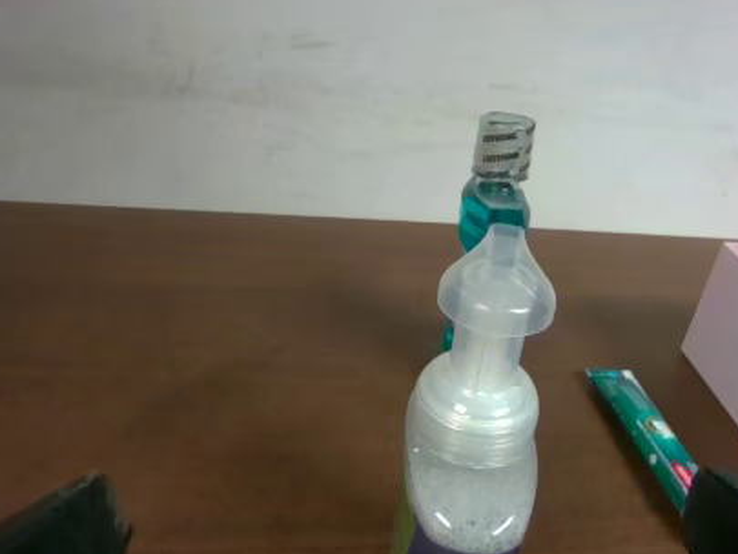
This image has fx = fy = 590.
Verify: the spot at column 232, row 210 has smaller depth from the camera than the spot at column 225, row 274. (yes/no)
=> no
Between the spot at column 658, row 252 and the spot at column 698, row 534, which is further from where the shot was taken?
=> spot at column 658, row 252
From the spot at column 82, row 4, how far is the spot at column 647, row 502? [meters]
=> 0.585
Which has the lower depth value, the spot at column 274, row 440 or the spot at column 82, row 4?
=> spot at column 274, row 440
